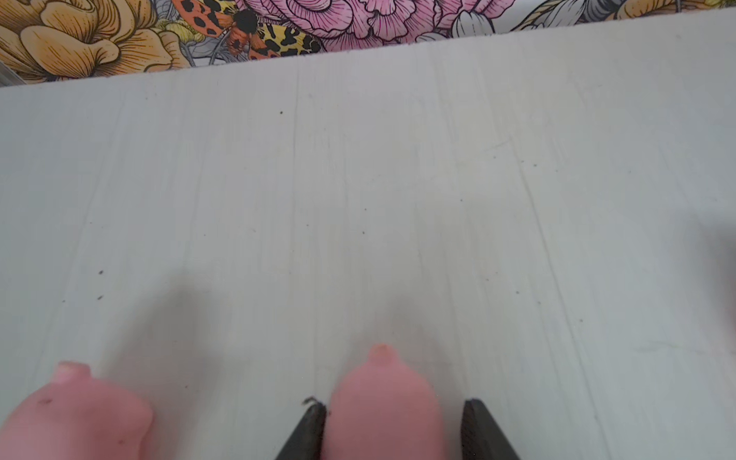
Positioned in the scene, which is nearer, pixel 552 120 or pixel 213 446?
pixel 213 446

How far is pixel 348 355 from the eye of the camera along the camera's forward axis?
10.9cm

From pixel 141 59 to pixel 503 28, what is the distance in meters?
0.441

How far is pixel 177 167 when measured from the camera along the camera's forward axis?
14.9 centimetres

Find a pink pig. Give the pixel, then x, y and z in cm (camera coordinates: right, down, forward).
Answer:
[383, 443], at (0.4, 4.5, 7.9)

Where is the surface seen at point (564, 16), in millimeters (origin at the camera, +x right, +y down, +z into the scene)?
(207, -209, 345)

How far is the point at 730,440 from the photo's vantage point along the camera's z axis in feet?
0.283

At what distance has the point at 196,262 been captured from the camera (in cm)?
12.9

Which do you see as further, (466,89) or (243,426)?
(466,89)

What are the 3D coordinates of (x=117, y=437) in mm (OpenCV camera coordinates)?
(-62, 49, 94)

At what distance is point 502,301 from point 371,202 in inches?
2.24

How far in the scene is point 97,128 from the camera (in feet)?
0.535

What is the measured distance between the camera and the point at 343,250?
4.89 inches

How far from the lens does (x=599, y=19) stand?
343mm

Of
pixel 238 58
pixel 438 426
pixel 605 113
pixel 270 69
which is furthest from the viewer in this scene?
pixel 238 58

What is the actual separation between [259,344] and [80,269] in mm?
73

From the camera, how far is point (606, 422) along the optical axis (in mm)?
92

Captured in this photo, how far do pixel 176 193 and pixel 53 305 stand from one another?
0.051 metres
